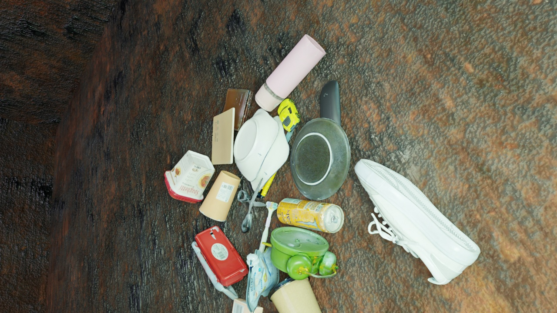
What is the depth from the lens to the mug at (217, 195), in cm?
108.2
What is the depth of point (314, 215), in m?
0.798
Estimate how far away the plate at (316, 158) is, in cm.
85.5
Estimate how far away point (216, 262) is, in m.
0.989
